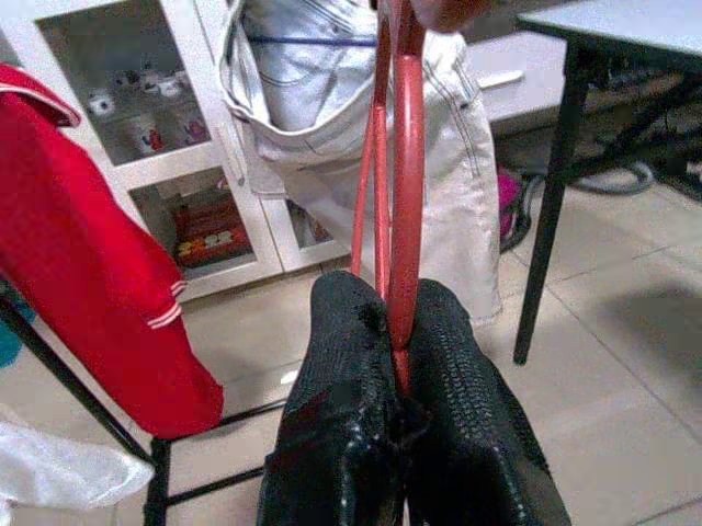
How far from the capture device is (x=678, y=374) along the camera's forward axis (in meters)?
0.90

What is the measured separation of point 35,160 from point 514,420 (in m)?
0.50

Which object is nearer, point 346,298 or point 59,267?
point 346,298

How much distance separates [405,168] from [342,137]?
1.241 feet

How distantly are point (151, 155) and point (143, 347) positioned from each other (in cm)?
61.1

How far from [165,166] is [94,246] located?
626 millimetres

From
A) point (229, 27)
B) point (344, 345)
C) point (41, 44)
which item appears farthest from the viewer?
point (41, 44)

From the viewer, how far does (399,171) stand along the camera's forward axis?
0.225 feet

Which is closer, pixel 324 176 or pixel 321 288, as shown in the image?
pixel 321 288

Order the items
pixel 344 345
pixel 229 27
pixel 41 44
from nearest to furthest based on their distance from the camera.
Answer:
1. pixel 344 345
2. pixel 229 27
3. pixel 41 44

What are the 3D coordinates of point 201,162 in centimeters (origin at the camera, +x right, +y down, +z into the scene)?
(-34.0, -21.9, 103.1)

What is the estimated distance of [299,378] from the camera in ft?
0.22

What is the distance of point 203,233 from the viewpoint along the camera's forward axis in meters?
1.23

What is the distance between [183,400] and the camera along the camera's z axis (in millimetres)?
702

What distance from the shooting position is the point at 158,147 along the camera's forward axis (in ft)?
3.47

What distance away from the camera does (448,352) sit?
0.221ft

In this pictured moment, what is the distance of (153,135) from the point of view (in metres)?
1.04

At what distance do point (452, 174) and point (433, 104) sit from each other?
96 mm

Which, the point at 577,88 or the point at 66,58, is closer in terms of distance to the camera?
the point at 577,88

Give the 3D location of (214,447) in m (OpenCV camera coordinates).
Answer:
(-0.279, 0.395, 0.926)

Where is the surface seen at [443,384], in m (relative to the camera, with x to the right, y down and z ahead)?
(0.013, 0.018, 0.063)

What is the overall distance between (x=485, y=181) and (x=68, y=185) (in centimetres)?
42.8

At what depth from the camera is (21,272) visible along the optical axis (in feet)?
1.67
